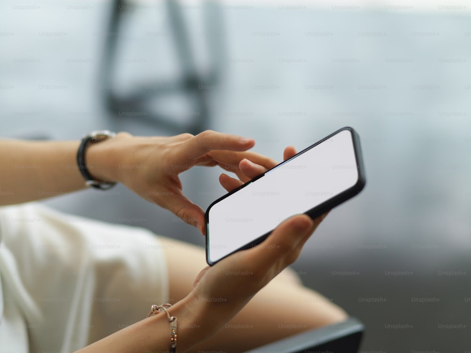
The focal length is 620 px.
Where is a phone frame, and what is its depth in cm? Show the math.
Pixel: (310, 212)
Edges: (206, 243), (362, 160)
Size in pixels = sqrt((362 - 206)^2 + (243 - 160)^2) = 177 px
Physical size: about 12.6 cm
Depth = focal length * physical size / size in pixels = 620 * 12.6 / 177 = 44.1 cm
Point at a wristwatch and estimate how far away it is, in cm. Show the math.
Pixel: (82, 157)
Edges: (92, 187), (93, 131)
Size in pixels = sqrt((93 - 92)^2 + (187 - 131)^2) = 56 px
Physical size: about 5.5 cm
Depth = focal length * physical size / size in pixels = 620 * 5.5 / 56 = 60.9 cm
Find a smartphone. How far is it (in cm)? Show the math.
Pixel: (285, 195)
Edges: (206, 241), (360, 149)
Size in pixels = sqrt((360 - 206)^2 + (241 - 149)^2) = 179 px
Physical size: about 13.7 cm
Depth = focal length * physical size / size in pixels = 620 * 13.7 / 179 = 47.5 cm
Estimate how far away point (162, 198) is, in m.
0.555
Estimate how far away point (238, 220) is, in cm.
49.2
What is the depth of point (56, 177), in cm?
62.8
